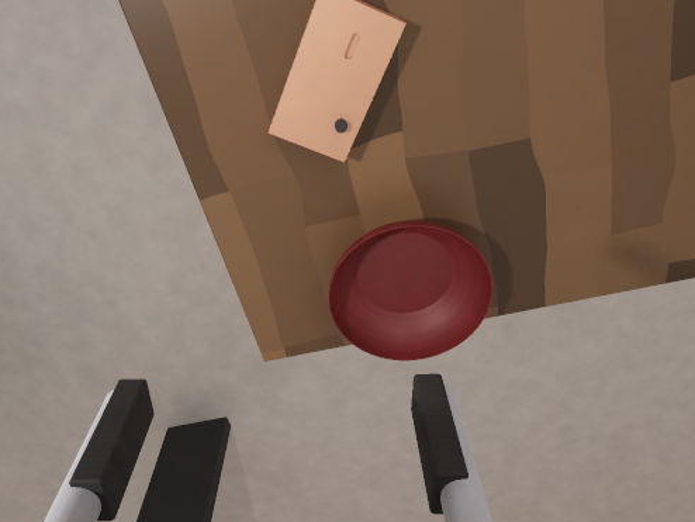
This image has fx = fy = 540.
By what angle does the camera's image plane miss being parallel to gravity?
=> 59°.
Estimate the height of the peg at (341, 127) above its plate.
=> 0.7 cm.
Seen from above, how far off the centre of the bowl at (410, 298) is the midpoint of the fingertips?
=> 22.4 cm.
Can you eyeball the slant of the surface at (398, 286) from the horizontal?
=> 0°.
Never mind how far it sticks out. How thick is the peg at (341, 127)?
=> 1.1 cm.
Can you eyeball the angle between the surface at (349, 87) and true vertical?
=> 90°.
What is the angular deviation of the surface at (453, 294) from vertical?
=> 55°.
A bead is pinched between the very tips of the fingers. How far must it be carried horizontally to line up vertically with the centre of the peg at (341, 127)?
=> 4.4 cm.
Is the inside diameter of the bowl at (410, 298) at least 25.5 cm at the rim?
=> No.
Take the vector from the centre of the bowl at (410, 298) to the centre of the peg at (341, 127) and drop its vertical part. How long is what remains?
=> 18.0 cm.
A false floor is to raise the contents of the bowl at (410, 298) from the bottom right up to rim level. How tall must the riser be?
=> 4.2 cm.
